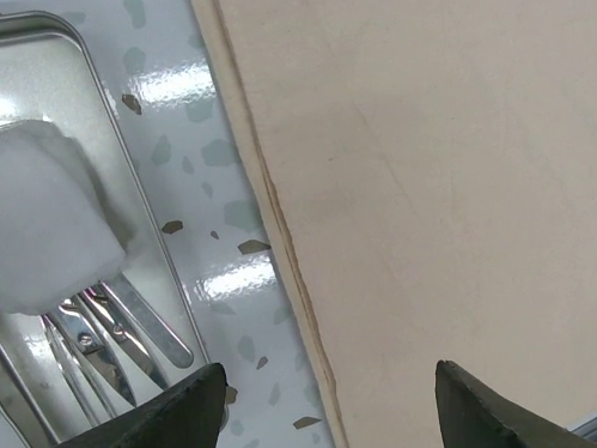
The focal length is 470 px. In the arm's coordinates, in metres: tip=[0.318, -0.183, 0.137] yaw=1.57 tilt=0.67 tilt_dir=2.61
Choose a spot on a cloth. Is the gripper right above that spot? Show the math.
Cloth: at (491, 182)
Where the gripper would land: (255, 277)
Gap right in the image ≈ 0.153 m
Gap up in the image ≈ 0.050 m
Image right, in the arm's axes = (cos(yaw), sin(yaw)) = (cos(1.57), sin(1.57)) = (0.001, 1.000)
Image up, in the arm's axes = (-sin(yaw), cos(yaw)) = (-1.000, 0.001)
Move = gap right · image right + gap up · image up = 0.153 · (0.001, 1.000) + 0.050 · (-1.000, 0.001) = (-0.050, 0.153) m
New position = tip + move = (0.318, -0.183) + (-0.050, 0.153) = (0.268, -0.030) m
Length of the move = √((-0.050)² + 0.153²) = 0.161 m
Lined up (within 0.02 m)? 0.161 ≥ 0.02, so no
